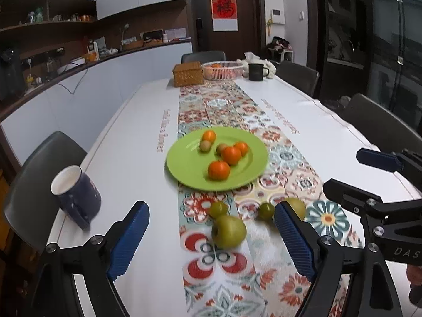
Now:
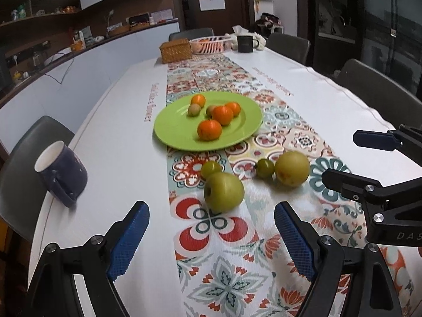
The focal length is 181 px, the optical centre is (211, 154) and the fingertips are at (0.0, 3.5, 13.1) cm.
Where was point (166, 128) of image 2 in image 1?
[177, 163]
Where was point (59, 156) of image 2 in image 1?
[76, 183]
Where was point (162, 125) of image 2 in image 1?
[174, 160]
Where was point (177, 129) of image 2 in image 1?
[188, 166]
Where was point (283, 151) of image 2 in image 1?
[284, 193]
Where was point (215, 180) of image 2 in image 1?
[222, 222]
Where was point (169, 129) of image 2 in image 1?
[180, 165]
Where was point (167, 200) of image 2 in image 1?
[177, 233]
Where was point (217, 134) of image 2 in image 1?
[225, 175]
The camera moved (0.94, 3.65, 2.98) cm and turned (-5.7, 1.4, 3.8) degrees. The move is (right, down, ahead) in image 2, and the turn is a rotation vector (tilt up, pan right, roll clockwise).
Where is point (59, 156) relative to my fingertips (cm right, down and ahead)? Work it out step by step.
Match in image 1: (76, 183)
Lens distortion: too large to triangulate
Depth: about 21.1 cm
Right of the camera: about -24.2 cm
Down from the camera: about 0.3 cm
Offset = (right, down, depth) - fingertips = (-24.2, 0.3, 21.1) - (0.0, 3.5, 13.1) = (-24.2, -3.2, 8.0) cm
Between the fingers? no
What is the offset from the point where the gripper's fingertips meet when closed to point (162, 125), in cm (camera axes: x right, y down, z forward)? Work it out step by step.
Match in image 1: (174, 160)
Lens distortion: small
Without the rotation = (174, 160) rotated by (5.7, -1.4, -3.8) degrees = (169, 145)
Disparity in y = 145 - 125 = 20 px
Pixels from centre = 145 - 154 = -9 px
Depth = (focal length * move down - pixels from centre * move ahead) / disparity = (181 * 3.65 - (-9) * 2.98) / 20 = (660.65 - (-26.82)) / 20 = 687.47 / 20 = 34.4 cm
Right of the camera: about -9.7 cm
Down from the camera: about -5.7 cm
Offset = (right, down, depth) - fingertips = (-9.7, -5.7, 34.4) - (0.0, 3.5, 13.1) = (-9.7, -9.2, 21.3) cm
Between the fingers? no
